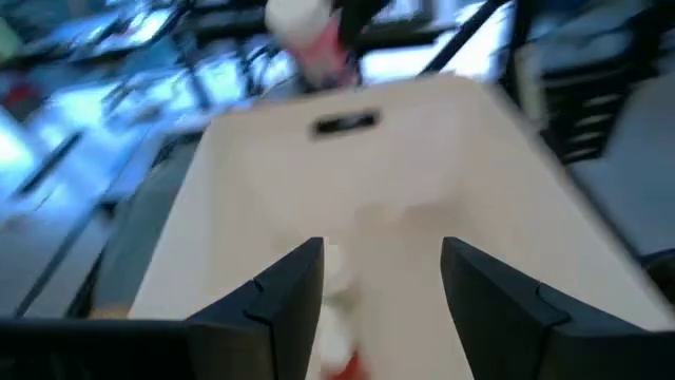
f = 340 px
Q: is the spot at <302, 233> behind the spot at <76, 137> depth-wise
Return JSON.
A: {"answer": false}
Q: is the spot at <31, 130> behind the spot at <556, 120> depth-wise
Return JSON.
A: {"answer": true}
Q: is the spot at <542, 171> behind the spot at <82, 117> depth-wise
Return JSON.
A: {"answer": false}
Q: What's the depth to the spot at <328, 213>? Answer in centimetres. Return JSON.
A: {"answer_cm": 49.0}
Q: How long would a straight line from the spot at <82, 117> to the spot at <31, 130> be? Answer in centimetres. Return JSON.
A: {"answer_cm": 44.3}
